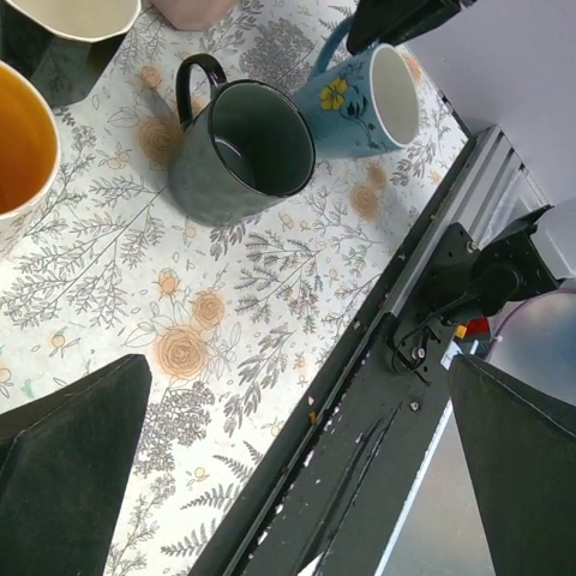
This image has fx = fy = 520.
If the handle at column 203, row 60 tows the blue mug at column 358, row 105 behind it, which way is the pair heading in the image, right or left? Left.
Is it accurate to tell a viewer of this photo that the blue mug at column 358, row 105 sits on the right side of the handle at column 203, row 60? Yes.
